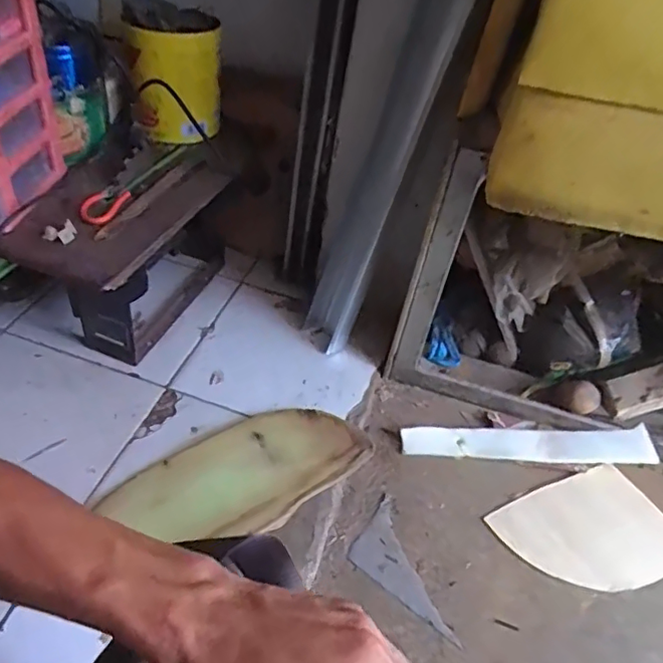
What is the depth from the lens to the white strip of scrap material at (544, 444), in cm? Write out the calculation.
Opposite edges: (401, 448), (652, 444)
Real size across the view ~ 36.9 cm
Size in pixels = sqrt((652 - 401)**2 + (448 - 444)**2) = 251 px
Focal length ~ 560 px
Distance = focal length * real size / size in pixels = 560 * 36.9 / 251 = 82.3 cm
